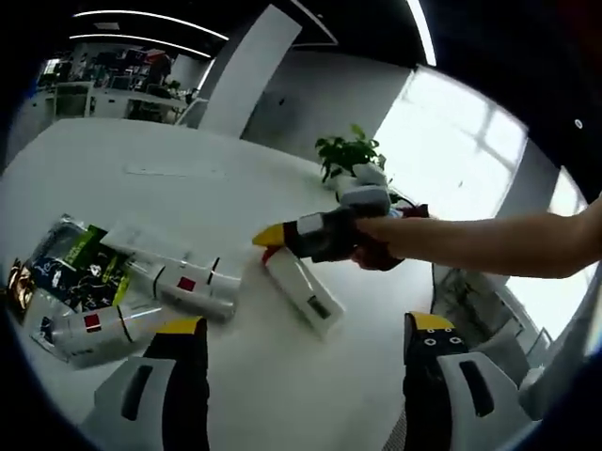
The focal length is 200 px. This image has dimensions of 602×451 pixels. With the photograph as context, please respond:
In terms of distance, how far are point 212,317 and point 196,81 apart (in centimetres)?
569.3

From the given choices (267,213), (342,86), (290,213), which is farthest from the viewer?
(342,86)

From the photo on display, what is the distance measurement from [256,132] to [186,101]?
1.42m

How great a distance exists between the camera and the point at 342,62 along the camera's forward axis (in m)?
2.30

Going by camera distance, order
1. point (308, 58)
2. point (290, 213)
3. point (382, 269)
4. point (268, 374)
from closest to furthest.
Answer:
point (268, 374)
point (382, 269)
point (290, 213)
point (308, 58)

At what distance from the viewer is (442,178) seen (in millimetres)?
1840

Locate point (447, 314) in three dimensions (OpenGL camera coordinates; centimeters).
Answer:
(150.9, -94.9, -156.9)

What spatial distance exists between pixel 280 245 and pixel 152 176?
31.9 cm

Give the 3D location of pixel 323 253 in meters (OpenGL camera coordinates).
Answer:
(0.022, -0.035, -0.249)

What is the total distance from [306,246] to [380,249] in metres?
0.09

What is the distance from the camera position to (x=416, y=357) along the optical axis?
64mm

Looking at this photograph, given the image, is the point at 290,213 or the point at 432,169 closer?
the point at 290,213

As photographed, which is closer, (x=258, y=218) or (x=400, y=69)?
(x=258, y=218)

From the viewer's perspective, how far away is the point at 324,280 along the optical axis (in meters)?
0.33

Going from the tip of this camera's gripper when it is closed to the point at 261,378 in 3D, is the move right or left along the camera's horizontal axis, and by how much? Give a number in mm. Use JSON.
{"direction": "left", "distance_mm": 38}

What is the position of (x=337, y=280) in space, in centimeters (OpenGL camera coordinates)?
(5.6, -9.7, -34.0)

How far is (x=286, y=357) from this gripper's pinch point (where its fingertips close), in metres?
0.10

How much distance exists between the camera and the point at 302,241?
237 millimetres

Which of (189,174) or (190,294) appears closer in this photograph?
(190,294)

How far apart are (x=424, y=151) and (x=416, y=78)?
1.11 m

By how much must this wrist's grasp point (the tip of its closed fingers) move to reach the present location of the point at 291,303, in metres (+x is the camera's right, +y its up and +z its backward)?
(-0.016, -0.051, -0.121)

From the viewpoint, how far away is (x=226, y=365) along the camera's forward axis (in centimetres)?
13.5

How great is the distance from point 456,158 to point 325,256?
7.815ft

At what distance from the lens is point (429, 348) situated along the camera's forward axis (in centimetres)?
6.3

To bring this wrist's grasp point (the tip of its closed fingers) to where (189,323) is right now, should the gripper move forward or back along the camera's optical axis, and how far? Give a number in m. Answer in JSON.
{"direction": "back", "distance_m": 0.039}

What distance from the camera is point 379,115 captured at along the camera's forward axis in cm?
214.1

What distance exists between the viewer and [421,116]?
74.09 inches
